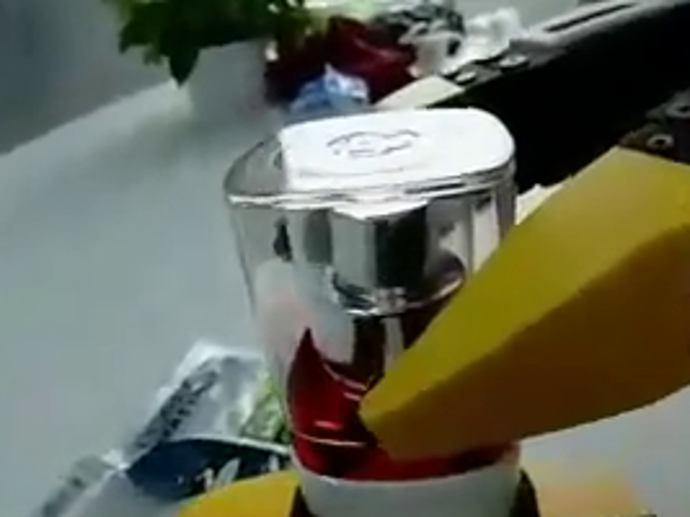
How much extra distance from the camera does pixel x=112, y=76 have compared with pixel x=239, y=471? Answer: 2.166 meters
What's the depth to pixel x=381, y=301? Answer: 0.069 meters
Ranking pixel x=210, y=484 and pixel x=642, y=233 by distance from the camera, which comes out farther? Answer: pixel x=210, y=484
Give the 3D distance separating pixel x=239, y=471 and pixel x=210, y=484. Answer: 0.014 meters
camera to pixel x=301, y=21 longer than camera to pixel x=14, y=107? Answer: no
